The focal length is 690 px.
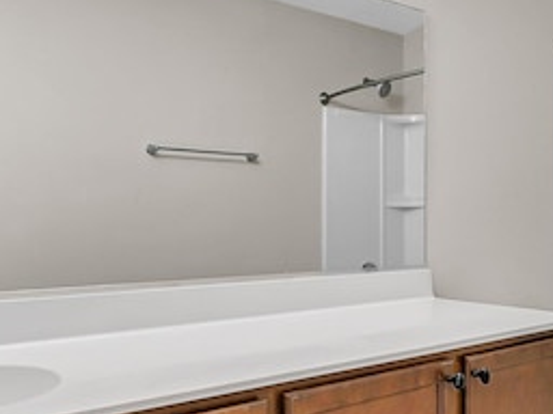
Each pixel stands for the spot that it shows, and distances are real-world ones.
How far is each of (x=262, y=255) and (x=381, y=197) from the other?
52cm

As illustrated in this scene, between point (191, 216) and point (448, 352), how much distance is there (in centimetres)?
74

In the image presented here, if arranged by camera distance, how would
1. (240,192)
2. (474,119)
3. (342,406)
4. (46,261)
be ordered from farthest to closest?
1. (474,119)
2. (240,192)
3. (46,261)
4. (342,406)

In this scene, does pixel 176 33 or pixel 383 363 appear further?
pixel 176 33

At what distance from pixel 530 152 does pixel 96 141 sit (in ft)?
6.04

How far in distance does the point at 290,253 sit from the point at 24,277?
763 millimetres

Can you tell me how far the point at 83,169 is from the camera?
5.42 ft

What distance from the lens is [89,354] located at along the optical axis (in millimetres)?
1404

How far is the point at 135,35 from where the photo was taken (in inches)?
69.0

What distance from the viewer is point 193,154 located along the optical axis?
71.8 inches

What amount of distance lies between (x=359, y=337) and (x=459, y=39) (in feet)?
4.52

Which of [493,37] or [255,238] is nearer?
[255,238]

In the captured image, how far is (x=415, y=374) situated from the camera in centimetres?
147

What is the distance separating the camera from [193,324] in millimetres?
1741

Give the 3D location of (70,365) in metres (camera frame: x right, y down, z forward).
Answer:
(-0.40, 0.31, 1.30)

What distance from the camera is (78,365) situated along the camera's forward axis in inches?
51.2

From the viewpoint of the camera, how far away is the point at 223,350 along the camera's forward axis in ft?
4.78

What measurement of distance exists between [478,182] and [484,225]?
0.54ft

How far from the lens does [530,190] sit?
278 centimetres

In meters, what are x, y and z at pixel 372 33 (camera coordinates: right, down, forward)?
(0.32, -0.57, 2.27)

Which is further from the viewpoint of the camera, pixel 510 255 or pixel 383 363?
pixel 510 255

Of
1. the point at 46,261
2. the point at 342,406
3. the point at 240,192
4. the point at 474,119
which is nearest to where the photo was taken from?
the point at 342,406

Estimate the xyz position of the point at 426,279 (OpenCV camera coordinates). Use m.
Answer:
(0.52, 0.25, 2.35)
